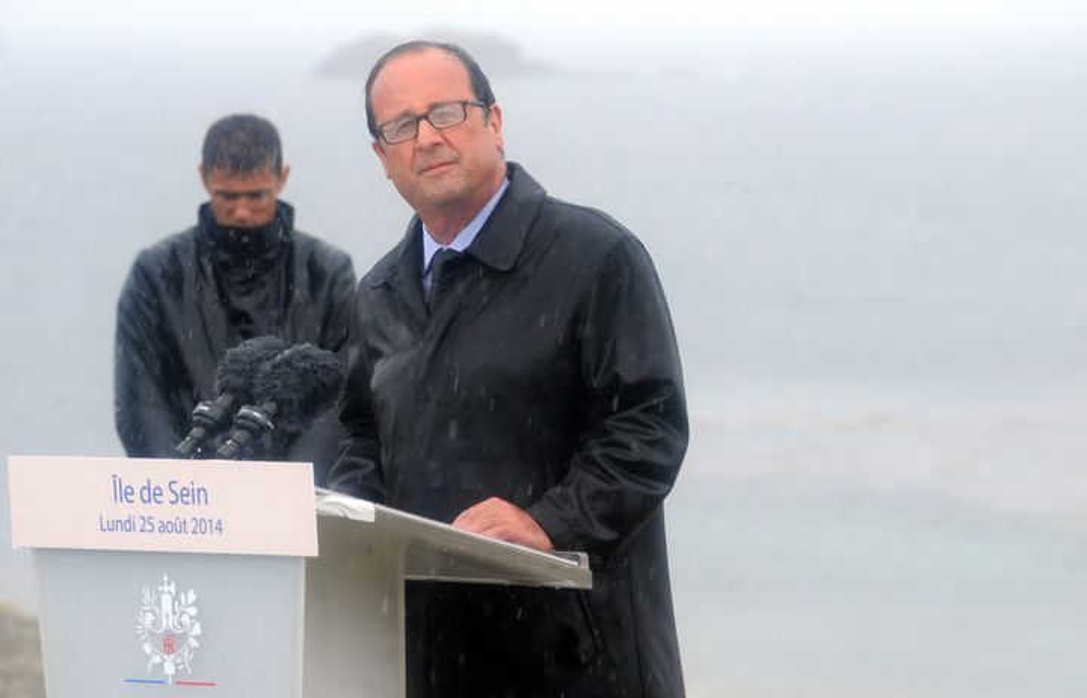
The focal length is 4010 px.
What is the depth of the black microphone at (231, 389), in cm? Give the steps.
Edges: (278, 338), (224, 456)
True span across the view ~ 17.9 cm
Apparent span = sqrt((278 - 224)**2 + (456 - 338)**2) = 130 px
Depth = focal length * true span / apparent span = 4010 * 17.9 / 130 = 552.1 cm
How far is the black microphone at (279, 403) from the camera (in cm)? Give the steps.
Edges: (218, 379), (344, 379)
True span across the view ~ 17.7 cm
Apparent span = 344 - 218 = 126 px
Depth = focal length * true span / apparent span = 4010 * 17.7 / 126 = 563.3 cm
